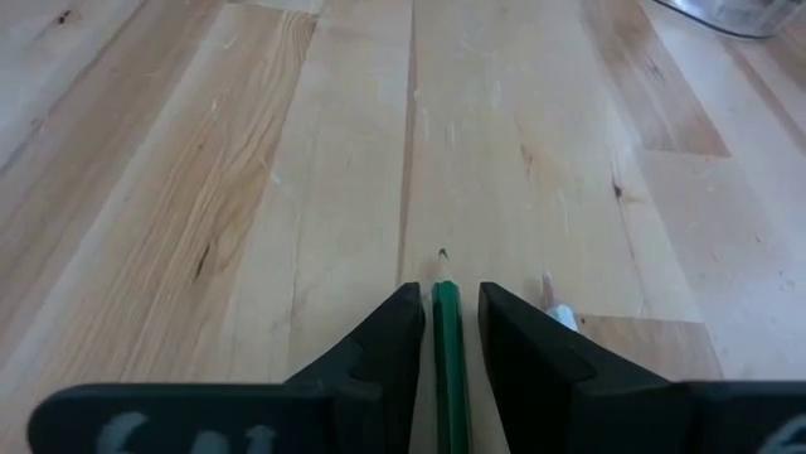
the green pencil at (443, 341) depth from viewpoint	0.07 meters.
